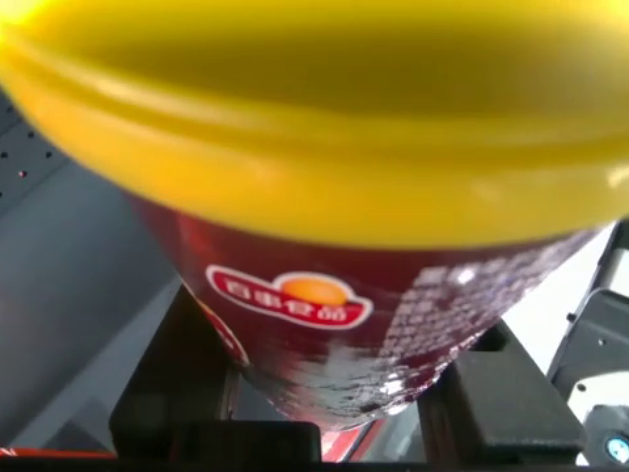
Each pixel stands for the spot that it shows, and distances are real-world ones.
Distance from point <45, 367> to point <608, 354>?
Around 45.7 centimetres.
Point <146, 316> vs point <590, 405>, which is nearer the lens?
Point <146, 316>.
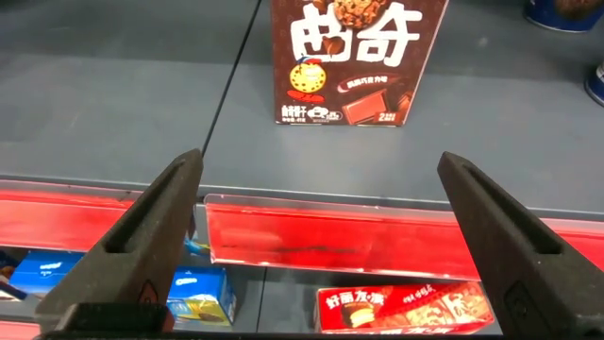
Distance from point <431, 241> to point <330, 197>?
Around 6.6 centimetres.
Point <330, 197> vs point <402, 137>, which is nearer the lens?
Point <330, 197>.
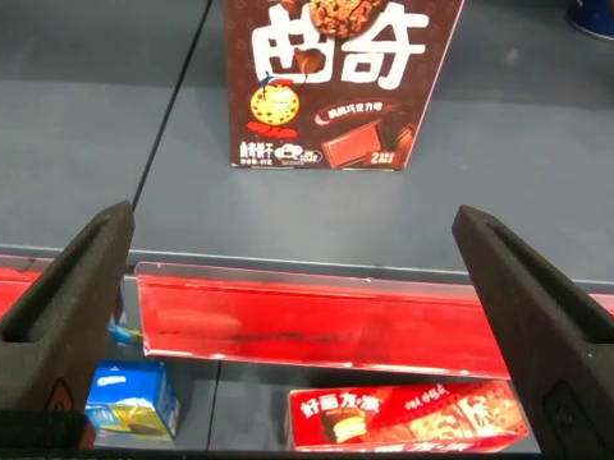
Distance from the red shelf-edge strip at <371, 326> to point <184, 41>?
Around 23.7 centimetres.
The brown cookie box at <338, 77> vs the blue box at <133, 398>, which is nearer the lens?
The brown cookie box.
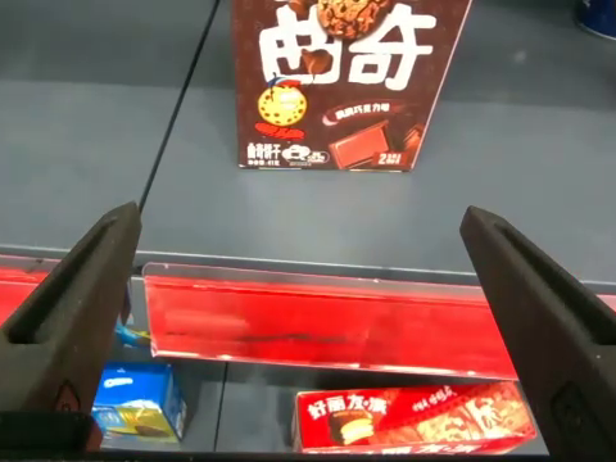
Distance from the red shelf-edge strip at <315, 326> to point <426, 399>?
Around 34.6 centimetres.
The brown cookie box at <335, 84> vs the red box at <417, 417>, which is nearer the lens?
The brown cookie box.
